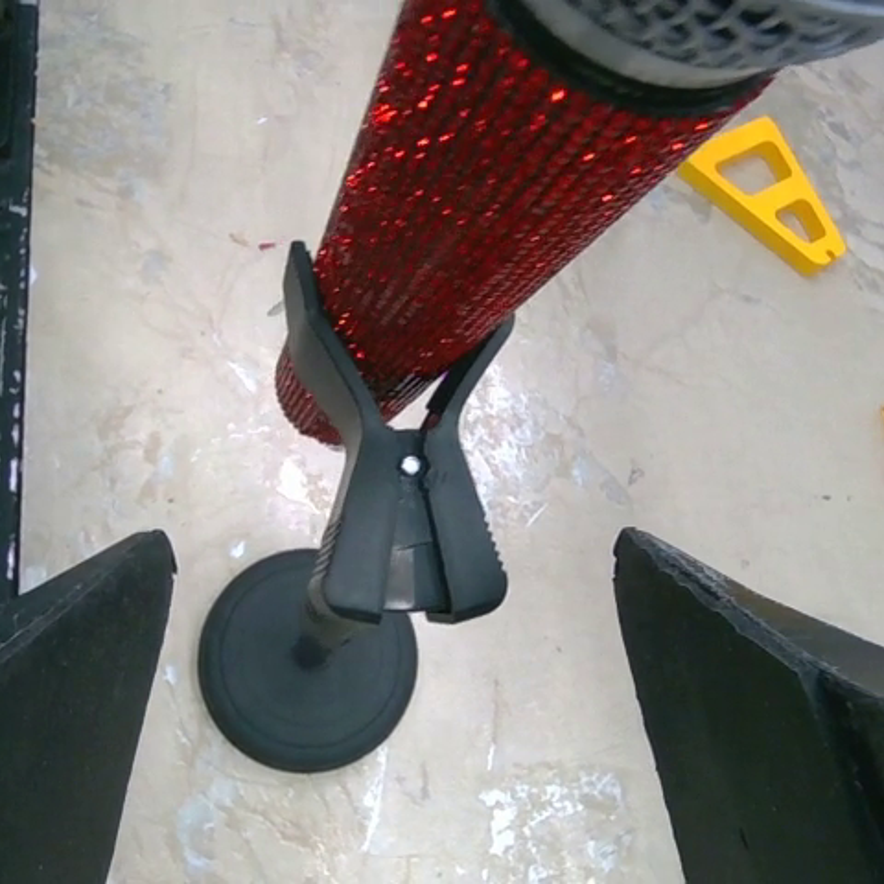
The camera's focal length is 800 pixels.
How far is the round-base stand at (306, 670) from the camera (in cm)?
39.4
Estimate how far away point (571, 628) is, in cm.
43.9
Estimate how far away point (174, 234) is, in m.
0.49
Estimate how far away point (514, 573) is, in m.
0.45
